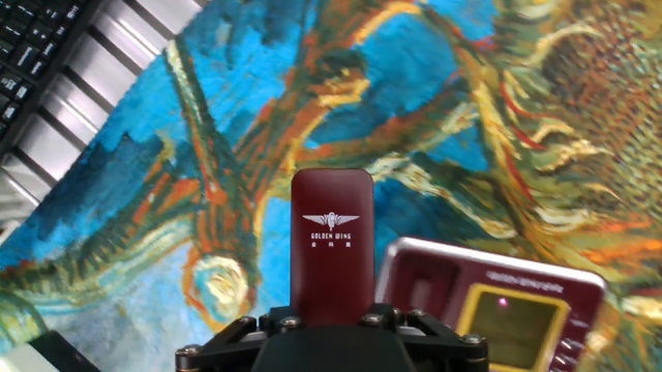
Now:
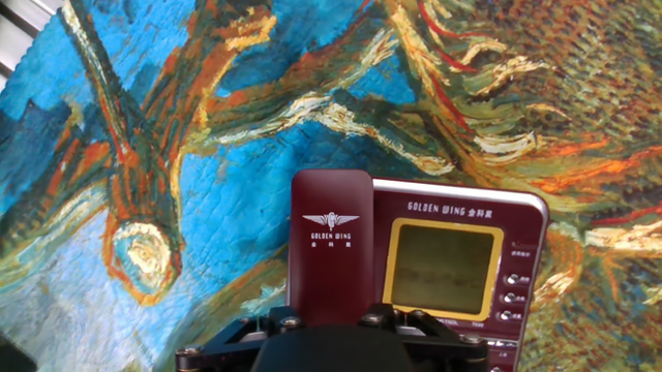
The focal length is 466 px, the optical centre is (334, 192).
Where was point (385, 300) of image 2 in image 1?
hidden
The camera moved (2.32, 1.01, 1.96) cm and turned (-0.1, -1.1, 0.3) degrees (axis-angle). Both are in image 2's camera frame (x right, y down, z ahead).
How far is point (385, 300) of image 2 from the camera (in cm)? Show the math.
In image 1: hidden, so can't triangulate
Estimated depth: about 32.2 cm
